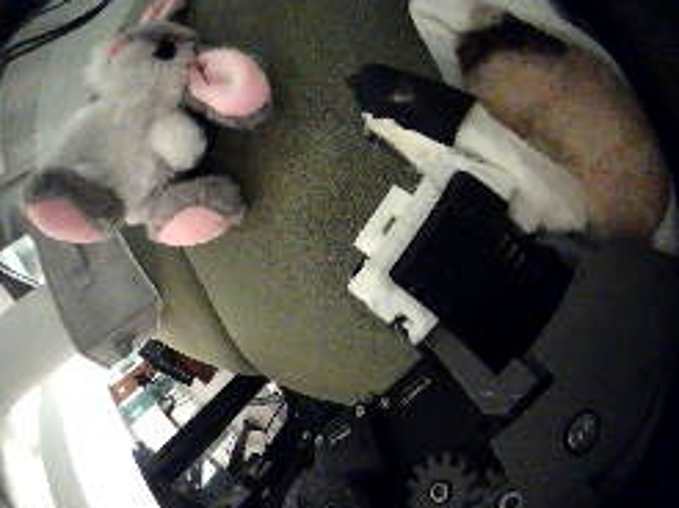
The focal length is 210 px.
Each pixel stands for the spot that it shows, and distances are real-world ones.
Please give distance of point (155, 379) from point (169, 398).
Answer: Roughly 70.0cm in a straight line.
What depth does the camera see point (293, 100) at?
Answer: Depth: 9.2cm.
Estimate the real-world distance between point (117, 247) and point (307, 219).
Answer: It comes to 37.4cm.
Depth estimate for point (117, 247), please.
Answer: I'd say 22.9cm.
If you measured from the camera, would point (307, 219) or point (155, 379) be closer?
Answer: Point (307, 219), I think.
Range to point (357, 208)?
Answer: 10.4cm or so.
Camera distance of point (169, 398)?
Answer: 354.8cm, roughly.
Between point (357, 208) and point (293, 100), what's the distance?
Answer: I'd say 6.5cm.
